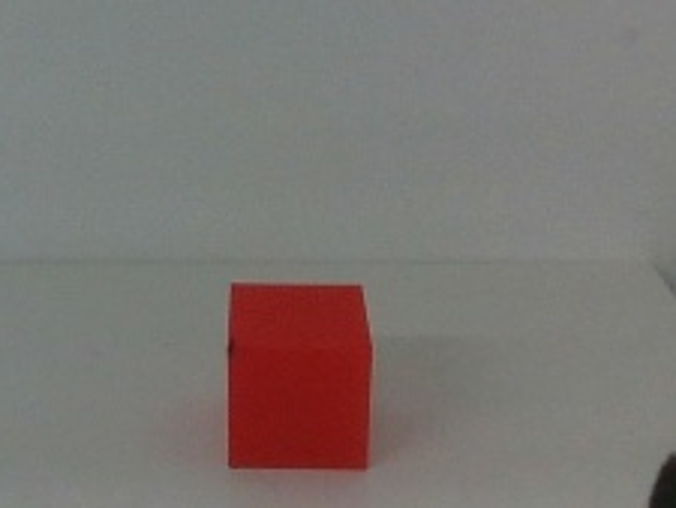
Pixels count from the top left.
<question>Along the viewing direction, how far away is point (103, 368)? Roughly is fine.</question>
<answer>Its depth is about 55 centimetres.</answer>
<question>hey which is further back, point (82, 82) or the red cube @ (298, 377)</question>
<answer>The more distant is point (82, 82).</answer>
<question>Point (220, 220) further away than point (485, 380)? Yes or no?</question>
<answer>yes</answer>
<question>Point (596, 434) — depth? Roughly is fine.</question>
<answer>Maybe 53 centimetres.</answer>
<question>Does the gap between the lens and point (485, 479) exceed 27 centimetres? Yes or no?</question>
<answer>yes</answer>
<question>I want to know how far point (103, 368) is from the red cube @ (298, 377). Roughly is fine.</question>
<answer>Approximately 12 centimetres.</answer>
